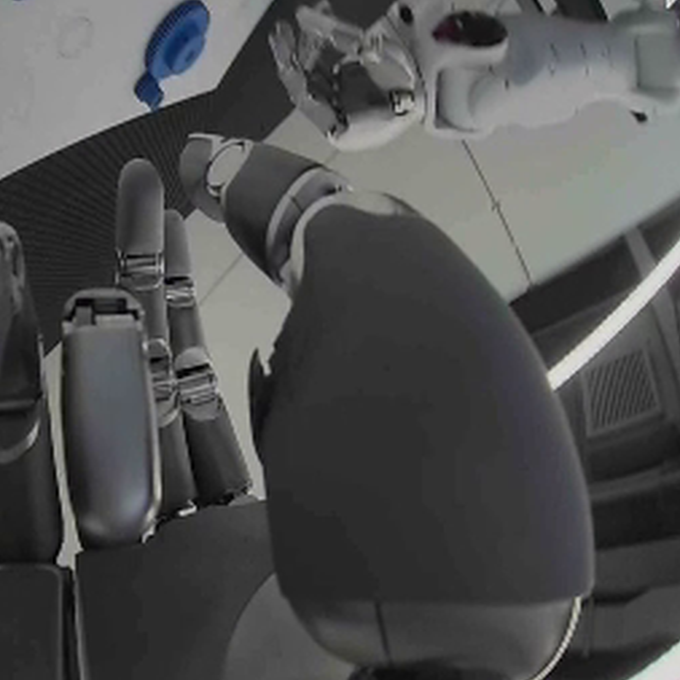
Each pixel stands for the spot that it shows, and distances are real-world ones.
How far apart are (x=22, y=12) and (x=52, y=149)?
12.5cm

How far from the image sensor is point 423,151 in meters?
1.342

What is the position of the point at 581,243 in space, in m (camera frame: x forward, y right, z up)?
(1.447, 1.094, 0.309)

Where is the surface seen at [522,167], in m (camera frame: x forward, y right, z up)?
(1.336, 0.760, 0.527)

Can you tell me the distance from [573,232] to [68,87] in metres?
1.766

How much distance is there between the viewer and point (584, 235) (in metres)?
1.430

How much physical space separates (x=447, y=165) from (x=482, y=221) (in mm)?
245

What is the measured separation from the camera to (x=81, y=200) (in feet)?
1.019

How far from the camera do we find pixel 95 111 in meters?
0.211

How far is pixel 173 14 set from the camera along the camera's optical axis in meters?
0.197

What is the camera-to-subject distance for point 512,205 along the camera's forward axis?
141.2 cm

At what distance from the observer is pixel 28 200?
21.6cm

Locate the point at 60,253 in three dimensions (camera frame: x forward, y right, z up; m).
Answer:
(0.357, -0.345, 0.081)

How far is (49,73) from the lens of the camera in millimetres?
139

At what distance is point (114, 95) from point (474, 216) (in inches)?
57.08

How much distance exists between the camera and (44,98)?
148mm

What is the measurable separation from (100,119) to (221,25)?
138 millimetres
